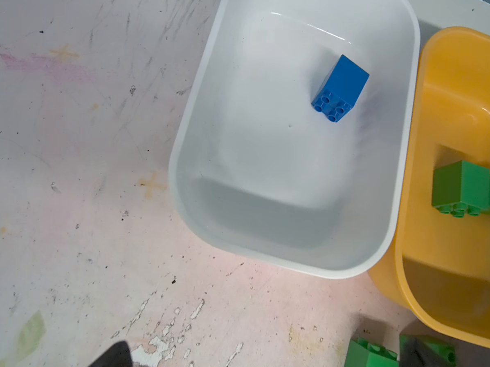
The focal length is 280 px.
(1) Given that the white tub at (284, 183) won't move, must the green lego at (461, 179) go left or right to reach it?
Solution: left
(2) In the photo, is the blue brick at (333, 101) right or left of the green lego at (461, 179)?
Solution: left
(3) With the green lego at (461, 179) as the fixed target, is the blue brick at (333, 101) moved down or up in the image?
Solution: down
(4) Starting from the white tub at (284, 183), which way in the image do you go to reach the blue brick at (333, 101): up or down?
Solution: up
